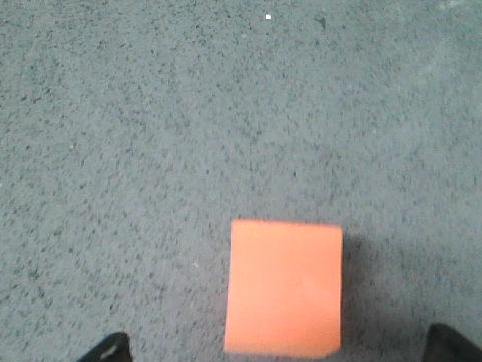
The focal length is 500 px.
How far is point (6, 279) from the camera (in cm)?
29.9
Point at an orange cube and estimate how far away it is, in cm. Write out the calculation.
Location: (283, 312)
Edges: (229, 285), (339, 292)
Span in the image = √((339 - 229)² + (292 - 285)²) = 110 px
Actual span ≈ 5.7 cm
Depth = focal length · actual span / span in the image = 500 · 5.7 / 110 = 25.9 cm
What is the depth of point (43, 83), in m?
0.346
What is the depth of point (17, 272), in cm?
30.1
